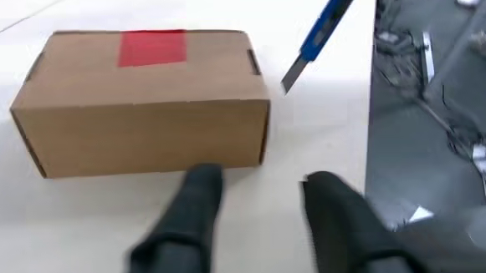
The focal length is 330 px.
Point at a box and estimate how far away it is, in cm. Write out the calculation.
Location: (142, 100)
Edges: (10, 107), (266, 93)
Size in pixels = √((266 − 10)² + (107 − 93)²) = 256 px
Real size ≈ 14.3 cm
Depth = focal length × real size ÷ size in pixels = 330 × 14.3 ÷ 256 = 18.4 cm
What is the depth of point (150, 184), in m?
0.220
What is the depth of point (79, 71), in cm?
20.6
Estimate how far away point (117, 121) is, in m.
0.193
